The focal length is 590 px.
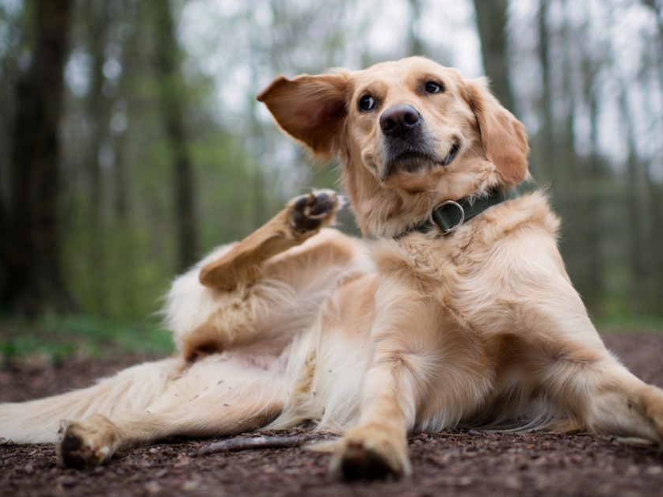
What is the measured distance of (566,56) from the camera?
50.2ft

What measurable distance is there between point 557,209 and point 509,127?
34.8ft

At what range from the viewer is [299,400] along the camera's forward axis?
3.02 meters

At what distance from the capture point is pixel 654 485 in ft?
4.86

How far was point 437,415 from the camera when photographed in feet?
8.13

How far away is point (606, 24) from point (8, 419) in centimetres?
1147

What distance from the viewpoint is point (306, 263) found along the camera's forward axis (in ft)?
11.8

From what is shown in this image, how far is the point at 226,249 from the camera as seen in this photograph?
372 cm

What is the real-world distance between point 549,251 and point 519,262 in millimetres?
232

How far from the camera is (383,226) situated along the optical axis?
9.66 ft

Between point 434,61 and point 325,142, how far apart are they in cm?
76

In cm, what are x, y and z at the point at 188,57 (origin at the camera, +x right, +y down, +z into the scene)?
(-311, -417, 1298)

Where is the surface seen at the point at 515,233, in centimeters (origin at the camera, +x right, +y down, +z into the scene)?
(80, -7, 251)

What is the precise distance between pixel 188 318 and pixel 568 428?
86.4 inches

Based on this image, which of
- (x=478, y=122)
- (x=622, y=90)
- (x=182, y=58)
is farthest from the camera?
(x=622, y=90)

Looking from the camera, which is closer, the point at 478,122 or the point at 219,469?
the point at 219,469

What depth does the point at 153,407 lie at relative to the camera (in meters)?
2.86

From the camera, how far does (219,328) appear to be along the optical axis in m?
3.32

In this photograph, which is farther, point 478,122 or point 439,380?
point 478,122

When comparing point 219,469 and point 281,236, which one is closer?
point 219,469

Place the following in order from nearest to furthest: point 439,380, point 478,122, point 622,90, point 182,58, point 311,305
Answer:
point 439,380 < point 478,122 < point 311,305 < point 182,58 < point 622,90

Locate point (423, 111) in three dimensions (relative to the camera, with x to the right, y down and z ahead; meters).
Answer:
(0.43, -0.64, 2.74)

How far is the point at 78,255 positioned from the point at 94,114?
12.5ft
